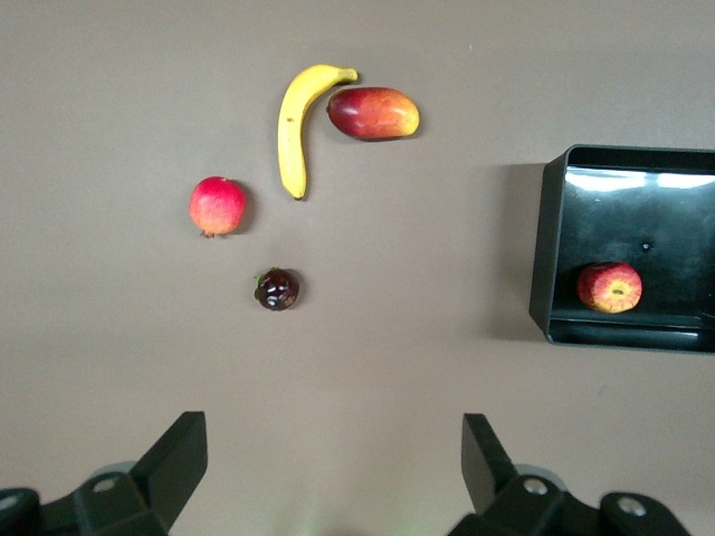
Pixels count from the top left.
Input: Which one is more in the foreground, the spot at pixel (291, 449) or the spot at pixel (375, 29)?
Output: the spot at pixel (375, 29)
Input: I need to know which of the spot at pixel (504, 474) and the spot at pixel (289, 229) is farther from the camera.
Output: the spot at pixel (289, 229)
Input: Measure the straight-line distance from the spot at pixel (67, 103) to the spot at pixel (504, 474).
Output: ~770 mm
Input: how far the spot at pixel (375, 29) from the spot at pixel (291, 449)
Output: ~639 mm
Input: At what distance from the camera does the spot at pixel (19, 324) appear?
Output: ~696 mm
